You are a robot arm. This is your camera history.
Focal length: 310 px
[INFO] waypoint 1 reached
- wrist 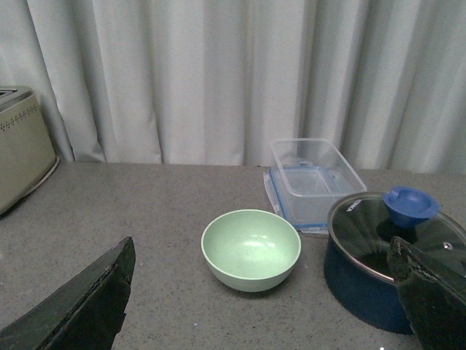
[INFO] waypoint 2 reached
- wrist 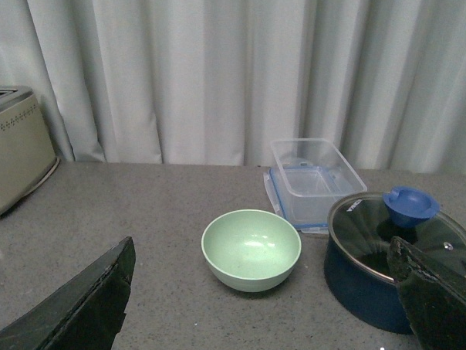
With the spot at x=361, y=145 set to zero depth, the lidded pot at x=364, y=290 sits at -342 mm.
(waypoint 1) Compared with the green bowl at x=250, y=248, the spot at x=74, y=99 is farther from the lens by 154 mm.
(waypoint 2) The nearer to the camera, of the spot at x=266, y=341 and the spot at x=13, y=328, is the spot at x=13, y=328.
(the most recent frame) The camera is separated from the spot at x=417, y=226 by 358 mm.
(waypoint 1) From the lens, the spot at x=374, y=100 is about 634 mm away.
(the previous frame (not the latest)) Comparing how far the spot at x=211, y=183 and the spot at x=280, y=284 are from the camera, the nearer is the spot at x=280, y=284.
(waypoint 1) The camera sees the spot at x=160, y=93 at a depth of 638 mm.
